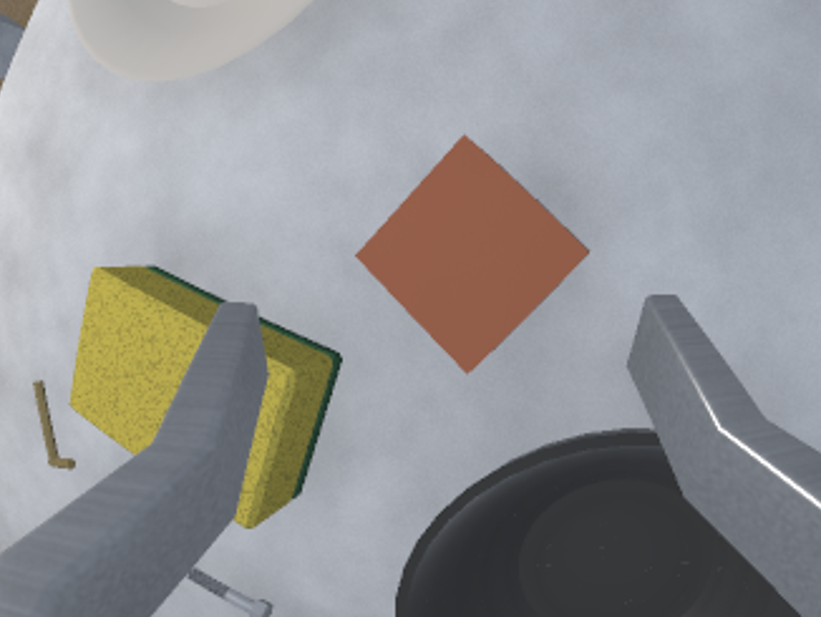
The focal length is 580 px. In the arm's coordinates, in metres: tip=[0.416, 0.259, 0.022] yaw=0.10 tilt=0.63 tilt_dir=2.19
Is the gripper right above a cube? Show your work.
Cube: at (472, 253)
Spot straight below the gripper: (494, 317)
Error right in the picture ~ -0.006 m
Error up in the picture ~ 0.015 m
Picture right, in the arm's axes = (cos(yaw), sin(yaw)) = (cos(0.10), sin(0.10)) = (0.995, 0.100)
Picture up, in the arm's axes = (-sin(yaw), cos(yaw)) = (-0.100, 0.995)
Move = error right * picture right + error up * picture up = -0.006 * (0.995, 0.100) + 0.015 * (-0.100, 0.995) = (-0.007, 0.014) m
Target = tip + move = (0.416, 0.259) + (-0.007, 0.014) = (0.409, 0.273) m
Length of the move = sqrt((-0.007)**2 + 0.014**2) = 0.016 m
Lined up (within 0.02 m)? 0.016 < 0.02, so yes
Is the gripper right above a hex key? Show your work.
Hex key: at (49, 429)
Spot straight below the gripper: (494, 317)
Error right in the picture ~ -0.211 m
Error up in the picture ~ -0.068 m
Picture right, in the arm's axes = (cos(yaw), sin(yaw)) = (cos(0.10), sin(0.10)) = (0.995, 0.100)
Picture up, in the arm's axes = (-sin(yaw), cos(yaw)) = (-0.100, 0.995)
Move = error right * picture right + error up * picture up = -0.211 * (0.995, 0.100) + (-0.068) * (-0.100, 0.995) = (-0.203, -0.089) m
Target = tip + move = (0.416, 0.259) + (-0.203, -0.089) = (0.213, 0.170) m
Length of the move = sqrt((-0.203)**2 + (-0.089)**2) = 0.222 m
Lined up (within 0.02 m)? 0.222 >= 0.02, so no
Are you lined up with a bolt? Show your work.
Bolt: at (232, 595)
Spot straight below the gripper: (494, 317)
Error right in the picture ~ -0.103 m
Error up in the picture ~ -0.119 m
Picture right, in the arm's axes = (cos(yaw), sin(yaw)) = (cos(0.10), sin(0.10)) = (0.995, 0.100)
Picture up, in the arm's axes = (-sin(yaw), cos(yaw)) = (-0.100, 0.995)
Move = error right * picture right + error up * picture up = -0.103 * (0.995, 0.100) + (-0.119) * (-0.100, 0.995) = (-0.091, -0.129) m
Target = tip + move = (0.416, 0.259) + (-0.091, -0.129) = (0.325, 0.130) m
Length of the move = sqrt((-0.091)**2 + (-0.129)**2) = 0.158 m
Lined up (within 0.02 m)? 0.158 >= 0.02, so no
